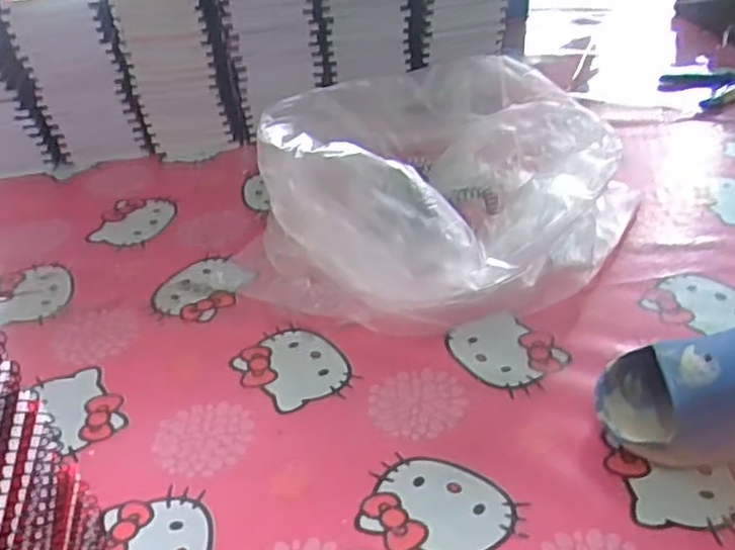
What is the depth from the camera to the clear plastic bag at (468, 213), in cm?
59.7
